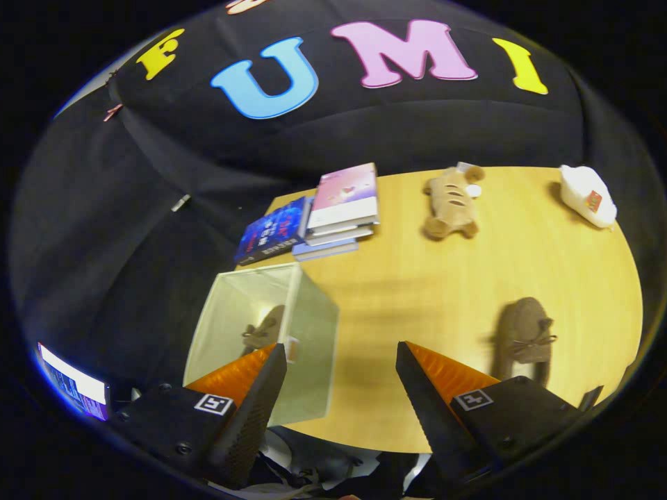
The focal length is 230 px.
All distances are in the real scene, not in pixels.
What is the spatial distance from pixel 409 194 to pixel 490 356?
0.505 m

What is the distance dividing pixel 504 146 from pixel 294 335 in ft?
2.711

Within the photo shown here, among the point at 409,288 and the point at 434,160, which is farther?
the point at 434,160

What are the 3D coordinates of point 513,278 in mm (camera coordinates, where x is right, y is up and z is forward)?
(329, -57, 321)

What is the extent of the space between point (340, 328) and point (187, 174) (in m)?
1.017

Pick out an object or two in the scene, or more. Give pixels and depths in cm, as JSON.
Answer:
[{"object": "plush toy", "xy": [451, 201], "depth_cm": 43.0}, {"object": "worktop", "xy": [420, 278], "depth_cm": 41.6}, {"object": "translucent storage box", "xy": [308, 348], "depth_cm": 30.8}]

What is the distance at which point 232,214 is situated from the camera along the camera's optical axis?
1060 millimetres

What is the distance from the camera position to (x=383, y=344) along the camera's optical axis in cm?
36.1

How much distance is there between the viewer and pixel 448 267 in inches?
15.86

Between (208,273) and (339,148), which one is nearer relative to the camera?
(339,148)

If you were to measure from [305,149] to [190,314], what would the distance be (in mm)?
916

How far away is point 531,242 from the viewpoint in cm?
34.1

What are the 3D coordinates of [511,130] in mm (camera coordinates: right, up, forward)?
(551, 449, 451)

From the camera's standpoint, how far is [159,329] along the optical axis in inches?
27.44

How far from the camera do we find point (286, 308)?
288mm

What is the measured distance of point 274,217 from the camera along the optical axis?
27.34 inches

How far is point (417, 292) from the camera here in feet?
1.313
